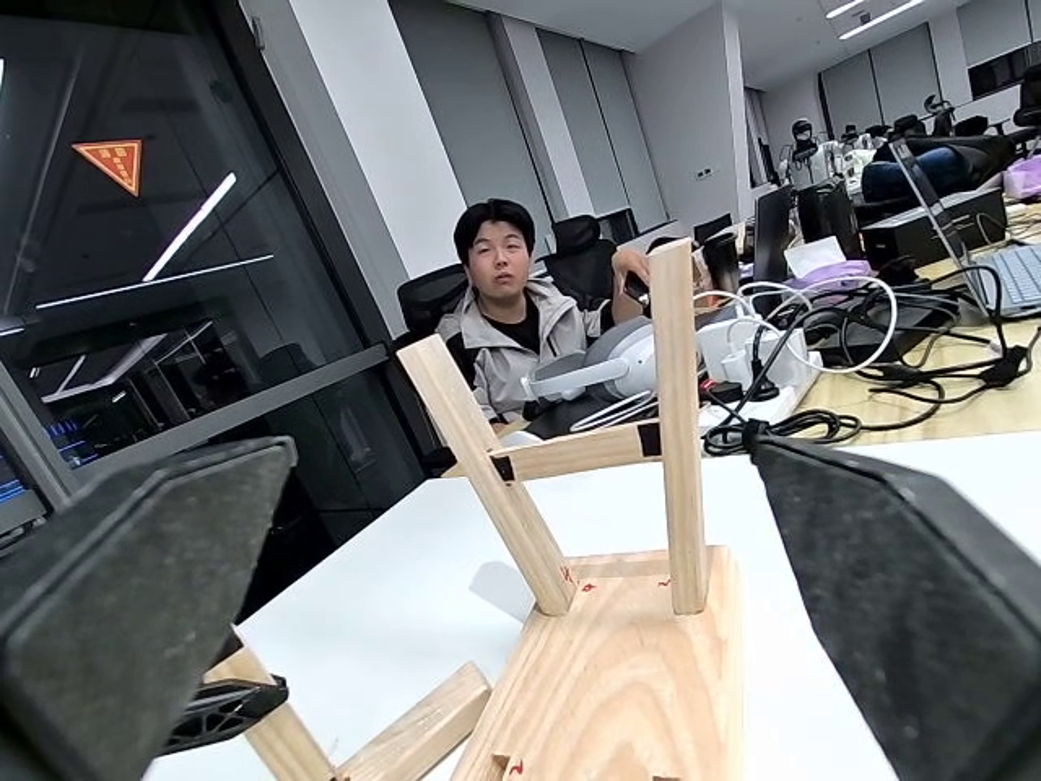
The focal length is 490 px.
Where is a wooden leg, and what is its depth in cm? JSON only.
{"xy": [670, 264], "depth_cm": 25.2}
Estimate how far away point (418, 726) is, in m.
0.304
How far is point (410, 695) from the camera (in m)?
0.361
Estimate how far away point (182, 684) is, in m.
0.064
